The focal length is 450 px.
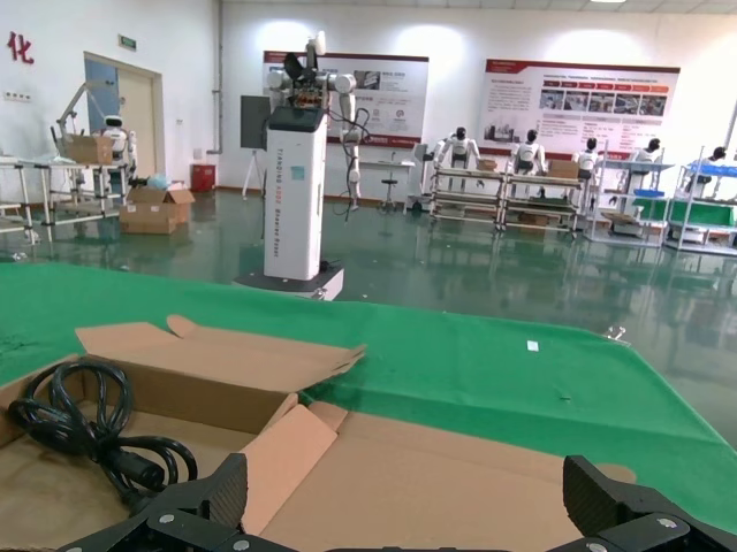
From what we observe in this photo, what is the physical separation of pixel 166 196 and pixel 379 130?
3227mm

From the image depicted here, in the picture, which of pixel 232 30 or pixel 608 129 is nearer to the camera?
pixel 608 129

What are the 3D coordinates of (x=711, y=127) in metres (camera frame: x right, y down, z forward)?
(4.547, -2.030, 5.962)

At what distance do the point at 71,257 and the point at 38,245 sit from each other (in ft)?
1.78

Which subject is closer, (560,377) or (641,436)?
(641,436)

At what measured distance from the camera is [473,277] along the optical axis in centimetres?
389.1

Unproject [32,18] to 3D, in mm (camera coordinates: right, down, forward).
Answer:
(-3408, -2622, 4504)

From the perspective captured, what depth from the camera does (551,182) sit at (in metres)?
5.68

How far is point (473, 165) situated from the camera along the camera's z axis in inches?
249.93

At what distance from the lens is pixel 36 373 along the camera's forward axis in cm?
41.8

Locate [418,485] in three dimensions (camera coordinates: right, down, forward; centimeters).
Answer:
(4.0, 17.4, 37.7)

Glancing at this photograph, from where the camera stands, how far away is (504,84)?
6325 mm

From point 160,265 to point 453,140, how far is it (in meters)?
4.25

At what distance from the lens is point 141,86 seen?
19.156 feet

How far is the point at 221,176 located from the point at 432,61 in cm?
372.3

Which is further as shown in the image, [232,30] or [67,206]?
[232,30]

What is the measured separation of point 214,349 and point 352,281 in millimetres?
2991

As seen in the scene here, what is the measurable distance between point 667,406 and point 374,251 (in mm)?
3994

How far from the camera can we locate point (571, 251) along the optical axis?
503.4 centimetres

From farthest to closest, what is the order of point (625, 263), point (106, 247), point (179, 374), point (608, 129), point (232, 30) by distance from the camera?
point (232, 30) > point (608, 129) > point (625, 263) > point (106, 247) > point (179, 374)

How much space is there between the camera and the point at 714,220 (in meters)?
4.84

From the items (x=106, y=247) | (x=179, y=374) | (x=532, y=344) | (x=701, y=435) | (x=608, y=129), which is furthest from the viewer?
(x=608, y=129)

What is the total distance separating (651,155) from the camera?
5958 millimetres
